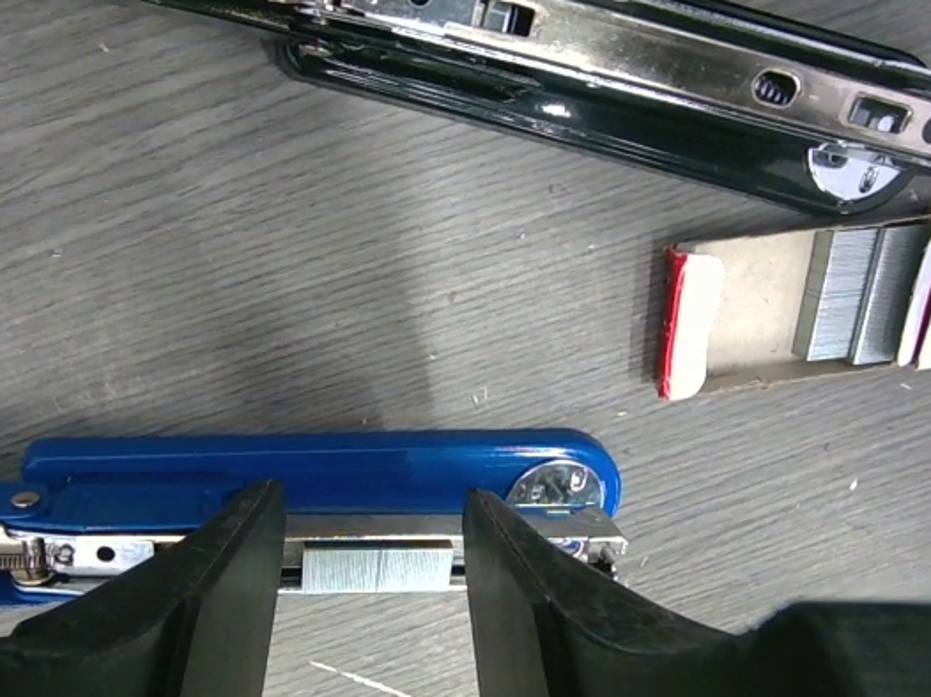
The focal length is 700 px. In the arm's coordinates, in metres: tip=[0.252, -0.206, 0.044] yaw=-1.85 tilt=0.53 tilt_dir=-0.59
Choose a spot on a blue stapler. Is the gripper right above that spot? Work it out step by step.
Blue stapler: at (374, 499)
Spot straight below the gripper: (360, 469)
Offset right in the picture ≈ 0.003 m
Offset up in the picture ≈ -0.005 m
Picture right, in the arm's axes = (cos(yaw), sin(yaw)) = (cos(-1.85), sin(-1.85)) = (-0.276, -0.961)
Picture up, in the arm's axes = (-sin(yaw), cos(yaw)) = (0.961, -0.276)
Move = offset right · picture right + offset up · picture up = 0.003 · (-0.276, -0.961) + (-0.005) · (0.961, -0.276) = (-0.006, -0.002) m
Target = tip + move = (0.252, -0.206) + (-0.006, -0.002) = (0.246, -0.208) m
Length of the move = √((-0.006)² + (-0.002)²) = 0.006 m
Lined up (within 0.02 m)? 0.006 < 0.02, so yes
